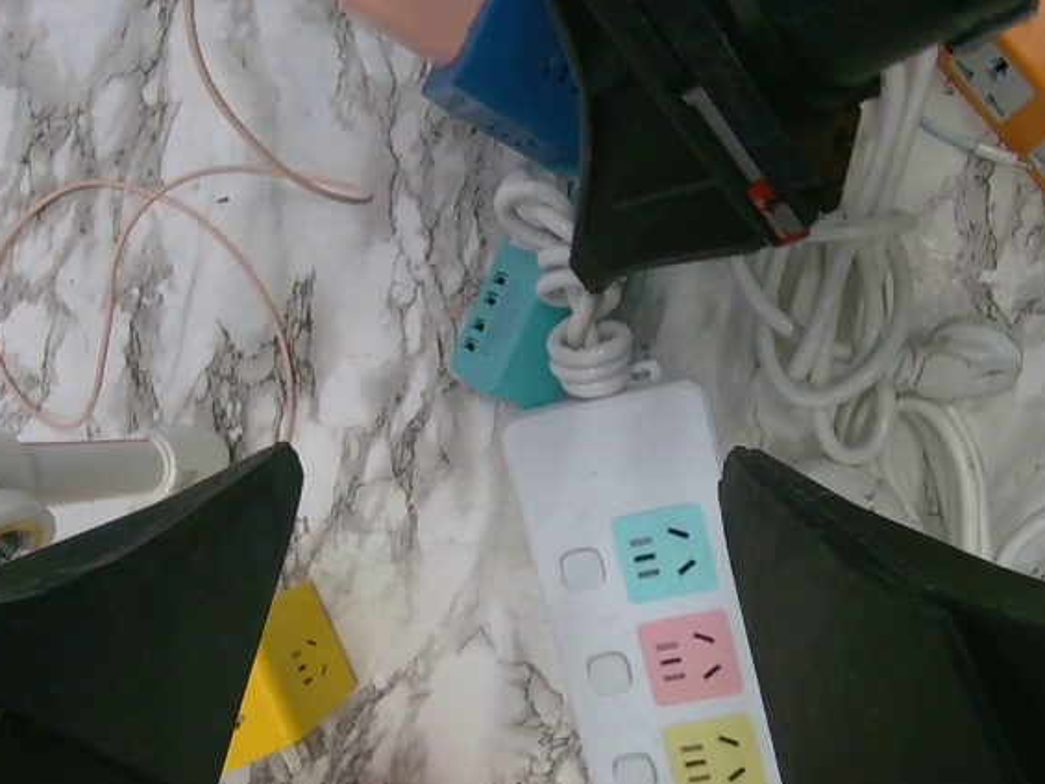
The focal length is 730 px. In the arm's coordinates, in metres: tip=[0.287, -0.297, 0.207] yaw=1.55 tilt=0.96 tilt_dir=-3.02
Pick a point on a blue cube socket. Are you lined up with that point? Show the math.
Blue cube socket: pixel (511, 85)
Going straight down, the gripper lands at: (590, 451)
Gap right in the picture ≈ -0.023 m
Gap up in the picture ≈ 0.128 m
Picture right, in the arm's axes = (cos(yaw), sin(yaw)) = (cos(1.55), sin(1.55)) = (0.021, 1.000)
Picture up, in the arm's axes = (-sin(yaw), cos(yaw)) = (-1.000, 0.021)
Move = gap right × picture right + gap up × picture up = -0.023 × (0.021, 1.000) + 0.128 × (-1.000, 0.021) = (-0.128, -0.020) m
Goal = tip + move = (0.287, -0.297) + (-0.128, -0.020) = (0.159, -0.317) m
Distance to move = √((-0.128)² + (-0.020)²) = 0.130 m
Lined up (within 0.02 m)? 0.130 ≥ 0.02, so no
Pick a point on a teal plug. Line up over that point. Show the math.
Teal plug: pixel (504, 359)
Going straight down, the gripper lands at: (590, 451)
Gap right in the picture ≈ -0.038 m
Gap up in the picture ≈ 0.036 m
Picture right, in the arm's axes = (cos(yaw), sin(yaw)) = (cos(1.55), sin(1.55)) = (0.021, 1.000)
Picture up, in the arm's axes = (-sin(yaw), cos(yaw)) = (-1.000, 0.021)
Move = gap right × picture right + gap up × picture up = -0.038 × (0.021, 1.000) + 0.036 × (-1.000, 0.021) = (-0.037, -0.037) m
Goal = tip + move = (0.287, -0.297) + (-0.037, -0.037) = (0.250, -0.334) m
Distance to move = √((-0.037)² + (-0.037)²) = 0.052 m
Lined up already (within 0.02 m)? 0.052 ≥ 0.02, so no
